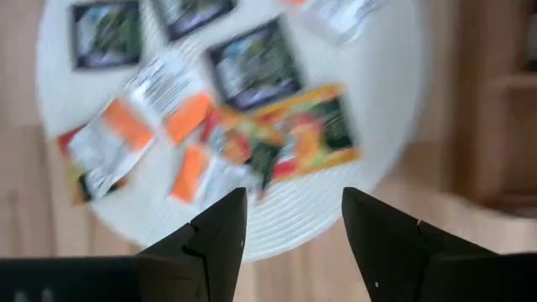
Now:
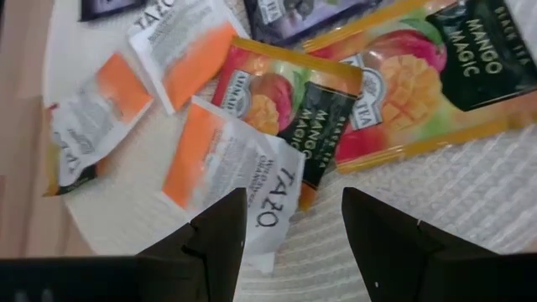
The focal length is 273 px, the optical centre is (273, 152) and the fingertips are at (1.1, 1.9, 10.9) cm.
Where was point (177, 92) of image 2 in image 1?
[174, 134]
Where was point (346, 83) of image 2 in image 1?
[277, 138]
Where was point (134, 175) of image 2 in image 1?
[146, 187]
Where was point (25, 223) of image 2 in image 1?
[53, 225]
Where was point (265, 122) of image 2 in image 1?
[235, 156]
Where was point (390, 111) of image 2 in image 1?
[298, 152]
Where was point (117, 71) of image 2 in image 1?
[120, 115]
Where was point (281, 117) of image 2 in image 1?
[244, 155]
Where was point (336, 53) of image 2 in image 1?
[270, 120]
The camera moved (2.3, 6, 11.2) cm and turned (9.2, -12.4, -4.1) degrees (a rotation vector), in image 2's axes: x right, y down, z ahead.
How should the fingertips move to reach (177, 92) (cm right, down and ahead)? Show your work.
Match in image 1: (174, 134)
Lens distortion: small
Without the rotation = (174, 134) rotated by (-9.2, 12.4, 4.1) degrees = (237, 173)
Shift in y = 173 - 92 = 81 px
Pixels from centre = 173 - 152 = 21 px
Depth = (focal length × move down - pixels from centre × move ahead) / shift = (273 × 6 - 21 × 11.2) / 81 = (1638 - 235.2) / 81 = 1402.8 / 81 = 17.3 cm
Right of the camera = (x - centre x) × depth / focal length = (177 - 273) × 17.3 / 273 = -6.1 cm
Down from the camera = (y - centre y) × depth / focal length = (92 - 152) × 17.3 / 273 = -3.8 cm
From the fingertips = (right, down, depth) - fingertips = (-6.1, -3.8, 17.3) - (1.1, 1.9, 10.9) = (-7.2, -5.7, 6.4) cm
Is that point where the fingertips would close? no
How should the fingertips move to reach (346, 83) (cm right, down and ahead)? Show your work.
Match in image 1: (277, 138)
Lens distortion: small
Without the rotation = (277, 138) rotated by (-9.2, 12.4, 4.1) degrees = (337, 185)
Shift in y = 185 - 83 = 102 px
Pixels from centre = 185 - 152 = 33 px
Depth = (focal length × move down - pixels from centre × move ahead) / shift = (273 × 6 - 33 × 11.2) / 102 = (1638 - 369.6) / 102 = 1268.4 / 102 = 12.4 cm
Right of the camera = (x - centre x) × depth / focal length = (346 - 273) × 12.4 / 273 = 3.3 cm
Down from the camera = (y - centre y) × depth / focal length = (83 - 152) × 12.4 / 273 = -3.1 cm
From the fingertips = (right, down, depth) - fingertips = (3.3, -3.1, 12.4) - (1.1, 1.9, 10.9) = (2.2, -5.0, 1.5) cm
Is that point where the fingertips would close? no
